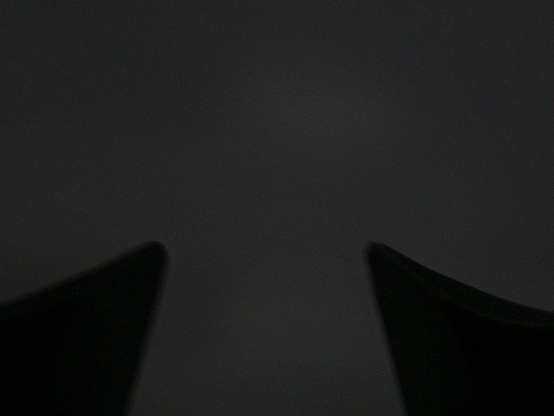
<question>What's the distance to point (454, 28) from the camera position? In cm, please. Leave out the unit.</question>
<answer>35.5</answer>
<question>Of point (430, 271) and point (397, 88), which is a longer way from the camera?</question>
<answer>point (397, 88)</answer>
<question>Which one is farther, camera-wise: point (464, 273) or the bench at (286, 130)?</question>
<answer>point (464, 273)</answer>
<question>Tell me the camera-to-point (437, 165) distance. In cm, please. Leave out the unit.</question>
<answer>37.1</answer>
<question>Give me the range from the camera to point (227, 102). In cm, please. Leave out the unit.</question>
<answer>30.6</answer>
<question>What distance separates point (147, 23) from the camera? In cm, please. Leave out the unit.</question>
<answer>28.2</answer>
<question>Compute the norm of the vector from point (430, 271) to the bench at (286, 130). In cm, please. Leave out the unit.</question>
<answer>24.1</answer>
